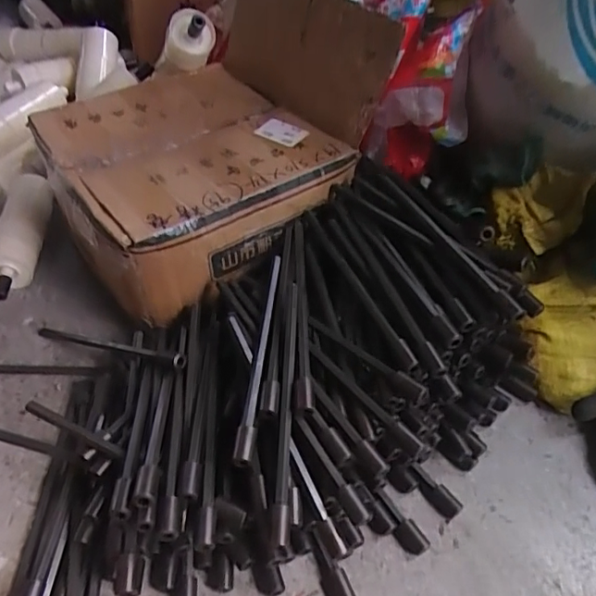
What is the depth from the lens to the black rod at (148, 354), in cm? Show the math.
Edges: (39, 335), (185, 363)
True size parallel to the image plane ≈ 16.5 cm
Size in pixels = √((185 - 39)² + (363 - 335)²) = 149 px
Focal length ≈ 520 px
Distance from the camera = focal length · true size / size in pixels = 520 · 16.5 / 149 = 57.6 cm
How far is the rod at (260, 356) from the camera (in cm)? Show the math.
Edges: (278, 256), (240, 466)
True size parallel to the image plane ≈ 20.5 cm
Size in pixels = √((278 - 240)² + (466 - 256)²) = 213 px
Distance from the camera = focal length · true size / size in pixels = 520 · 20.5 / 213 = 50.0 cm
